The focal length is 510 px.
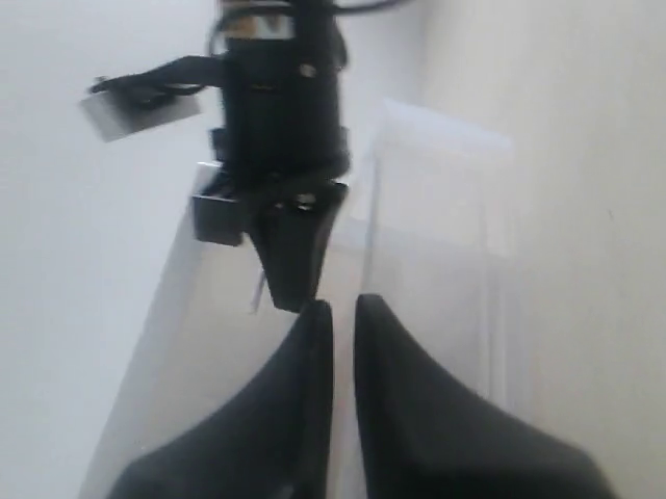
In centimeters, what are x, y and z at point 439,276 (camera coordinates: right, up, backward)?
(8.5, -3.9, -40.0)

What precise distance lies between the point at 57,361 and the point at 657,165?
491 mm

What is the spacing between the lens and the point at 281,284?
294 mm

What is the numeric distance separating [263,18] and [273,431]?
0.674ft

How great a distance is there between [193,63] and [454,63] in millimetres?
509

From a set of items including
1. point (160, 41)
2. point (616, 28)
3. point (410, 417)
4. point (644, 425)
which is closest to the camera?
point (410, 417)

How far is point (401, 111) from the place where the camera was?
2.407ft

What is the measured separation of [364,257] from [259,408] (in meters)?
0.304

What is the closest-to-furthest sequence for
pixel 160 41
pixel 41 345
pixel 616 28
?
1. pixel 616 28
2. pixel 41 345
3. pixel 160 41

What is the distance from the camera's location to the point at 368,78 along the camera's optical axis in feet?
2.459

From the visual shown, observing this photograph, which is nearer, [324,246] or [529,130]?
[324,246]

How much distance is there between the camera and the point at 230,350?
0.298 meters

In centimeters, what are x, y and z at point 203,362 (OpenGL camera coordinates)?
(-7.2, -7.7, -29.0)

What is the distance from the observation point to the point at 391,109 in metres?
0.731

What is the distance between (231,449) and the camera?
6.0 cm

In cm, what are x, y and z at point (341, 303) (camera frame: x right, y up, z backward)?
(0.7, -5.1, -34.2)

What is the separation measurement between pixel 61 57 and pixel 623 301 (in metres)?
0.652

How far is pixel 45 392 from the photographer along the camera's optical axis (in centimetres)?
45.8

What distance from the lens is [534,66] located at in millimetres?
441

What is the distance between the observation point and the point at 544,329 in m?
0.328

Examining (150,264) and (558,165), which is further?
(150,264)

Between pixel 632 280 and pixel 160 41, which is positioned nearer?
pixel 632 280

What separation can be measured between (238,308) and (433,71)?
57.4 centimetres
